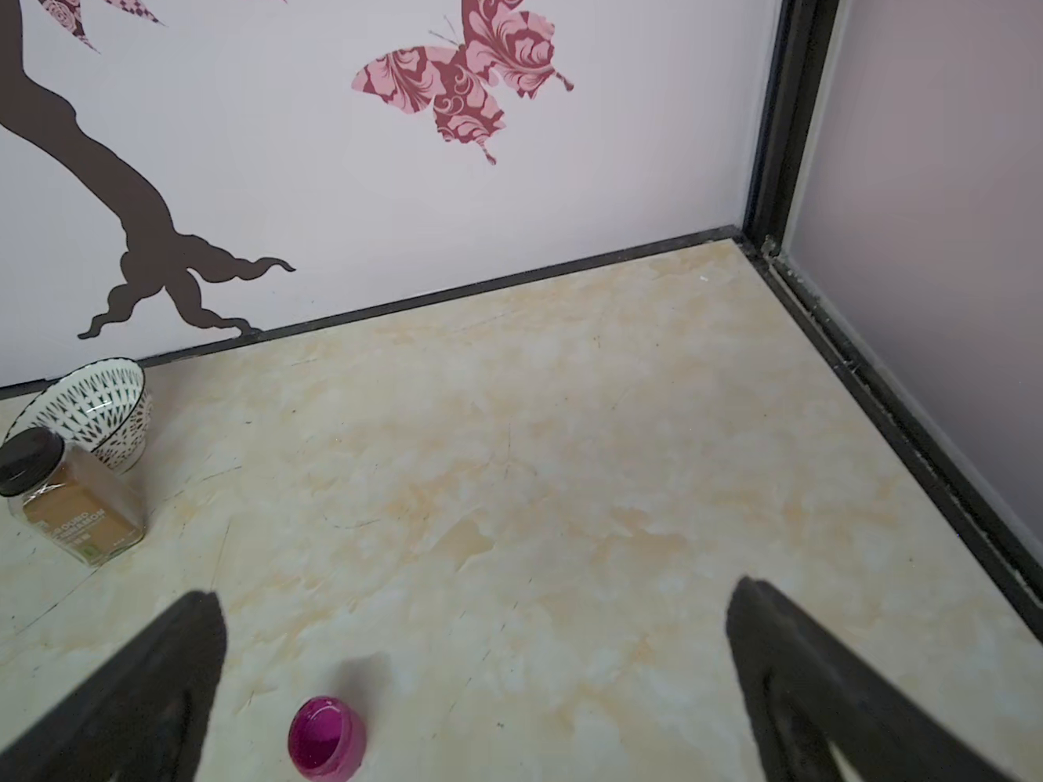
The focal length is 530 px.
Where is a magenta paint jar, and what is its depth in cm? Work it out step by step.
Position in the image: (327, 733)
Opposite edges: (293, 717), (359, 765)
Size in pixels = sqrt((359 - 293)^2 + (765 - 717)^2) = 82 px
True size ≈ 4.1 cm
Distance from the camera = focal length * true size / size in pixels = 530 * 4.1 / 82 = 26.5 cm
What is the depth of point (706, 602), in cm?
30.4
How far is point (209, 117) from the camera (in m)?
0.46
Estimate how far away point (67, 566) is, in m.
0.41
